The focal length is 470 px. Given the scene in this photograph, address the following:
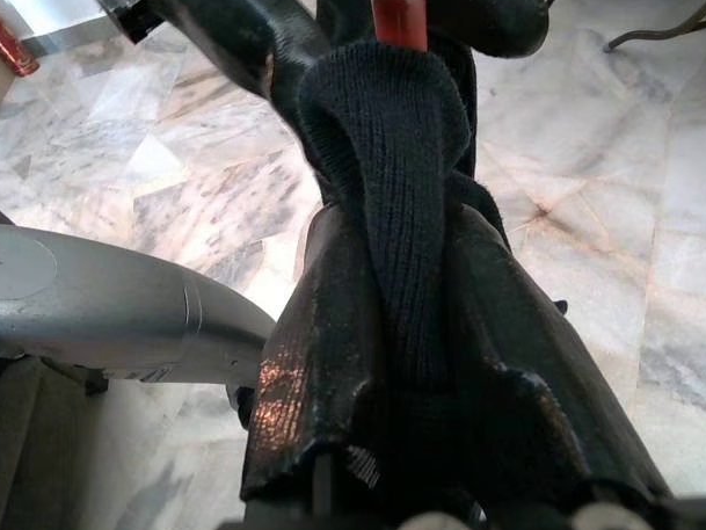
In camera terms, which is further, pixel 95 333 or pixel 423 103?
pixel 95 333

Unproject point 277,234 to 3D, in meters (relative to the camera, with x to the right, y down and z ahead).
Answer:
(-0.184, -0.072, 1.132)

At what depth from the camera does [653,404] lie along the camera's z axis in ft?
2.46

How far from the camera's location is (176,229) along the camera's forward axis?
3.950 ft

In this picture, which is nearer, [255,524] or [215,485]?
[255,524]

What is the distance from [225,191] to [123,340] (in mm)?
988

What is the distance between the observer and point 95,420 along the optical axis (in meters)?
0.91

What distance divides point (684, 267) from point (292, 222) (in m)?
0.83

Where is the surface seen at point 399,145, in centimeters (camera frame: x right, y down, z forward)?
(0.7, -1.7, 6.8)

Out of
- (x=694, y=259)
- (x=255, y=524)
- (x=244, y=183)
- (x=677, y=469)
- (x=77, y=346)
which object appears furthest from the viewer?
(x=244, y=183)

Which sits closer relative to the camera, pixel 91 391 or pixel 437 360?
pixel 437 360

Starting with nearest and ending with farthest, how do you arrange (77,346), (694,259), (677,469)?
(77,346) → (677,469) → (694,259)

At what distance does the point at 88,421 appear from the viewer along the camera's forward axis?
90.8cm

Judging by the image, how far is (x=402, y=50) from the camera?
6.8 centimetres

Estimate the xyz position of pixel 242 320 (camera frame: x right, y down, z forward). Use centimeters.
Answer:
(-9.8, 5.0, 41.1)

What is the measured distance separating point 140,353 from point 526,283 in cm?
32.4

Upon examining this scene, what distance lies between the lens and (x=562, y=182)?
1.04m

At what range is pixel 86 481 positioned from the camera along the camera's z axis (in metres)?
0.85

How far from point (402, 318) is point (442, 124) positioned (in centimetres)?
3.2

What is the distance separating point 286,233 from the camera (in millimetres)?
1132

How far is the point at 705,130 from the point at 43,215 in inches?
68.56

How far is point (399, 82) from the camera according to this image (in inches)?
2.72

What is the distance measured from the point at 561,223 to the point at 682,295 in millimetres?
254
